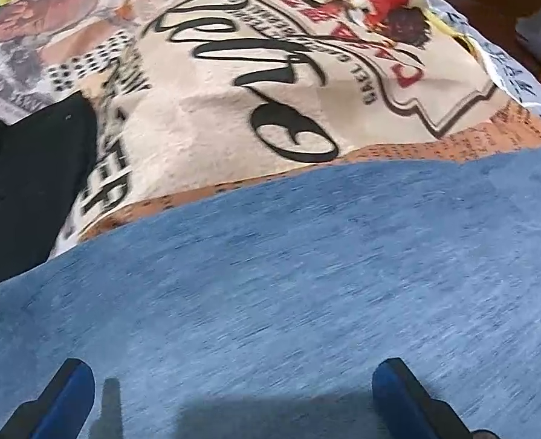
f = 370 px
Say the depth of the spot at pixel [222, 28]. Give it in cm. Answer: 27.5 centimeters
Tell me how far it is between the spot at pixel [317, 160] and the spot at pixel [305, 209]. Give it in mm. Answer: 84 millimeters
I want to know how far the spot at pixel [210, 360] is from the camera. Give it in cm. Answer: 12.3 centimeters
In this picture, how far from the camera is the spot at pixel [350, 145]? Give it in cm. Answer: 25.5 centimeters
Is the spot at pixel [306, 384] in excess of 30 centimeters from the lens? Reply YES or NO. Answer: NO
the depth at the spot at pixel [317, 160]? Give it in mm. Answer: 244 millimeters
